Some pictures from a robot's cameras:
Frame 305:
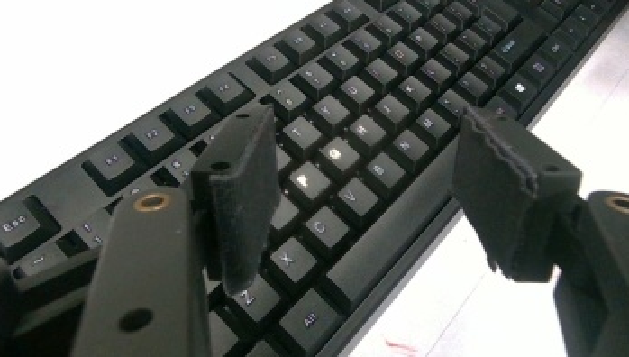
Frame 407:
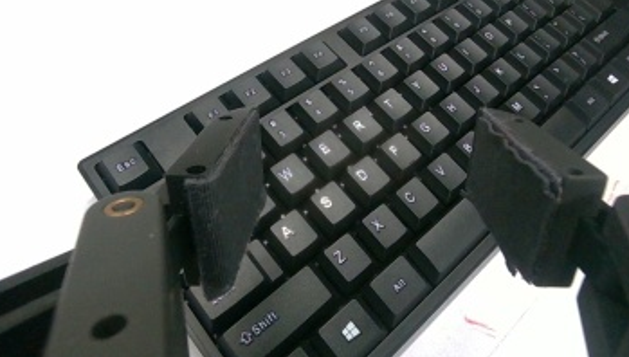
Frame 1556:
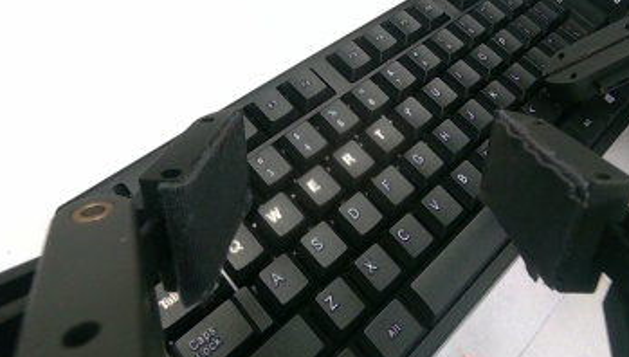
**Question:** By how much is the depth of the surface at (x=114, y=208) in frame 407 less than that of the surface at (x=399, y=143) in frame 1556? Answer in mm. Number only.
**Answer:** 86

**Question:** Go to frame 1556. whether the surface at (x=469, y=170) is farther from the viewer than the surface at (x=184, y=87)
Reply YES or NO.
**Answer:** NO

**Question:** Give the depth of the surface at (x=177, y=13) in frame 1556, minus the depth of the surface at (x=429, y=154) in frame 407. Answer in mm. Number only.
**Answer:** 53

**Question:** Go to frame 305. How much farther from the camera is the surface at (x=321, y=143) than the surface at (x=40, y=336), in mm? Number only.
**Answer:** 109

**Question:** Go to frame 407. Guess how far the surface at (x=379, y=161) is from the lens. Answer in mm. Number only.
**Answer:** 163

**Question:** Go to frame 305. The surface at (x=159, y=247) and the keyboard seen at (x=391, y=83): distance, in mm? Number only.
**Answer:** 157

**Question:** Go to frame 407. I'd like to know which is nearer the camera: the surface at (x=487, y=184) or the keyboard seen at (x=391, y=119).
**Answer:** surface at (x=487, y=184)

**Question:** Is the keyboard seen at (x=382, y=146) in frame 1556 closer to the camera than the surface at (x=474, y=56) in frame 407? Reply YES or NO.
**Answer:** YES

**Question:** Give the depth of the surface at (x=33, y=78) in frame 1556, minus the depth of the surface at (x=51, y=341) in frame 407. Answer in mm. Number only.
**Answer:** 139

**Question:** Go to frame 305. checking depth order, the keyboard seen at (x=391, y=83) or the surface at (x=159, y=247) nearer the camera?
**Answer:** surface at (x=159, y=247)

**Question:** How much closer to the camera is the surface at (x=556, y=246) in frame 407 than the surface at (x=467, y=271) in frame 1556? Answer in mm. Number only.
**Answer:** 69

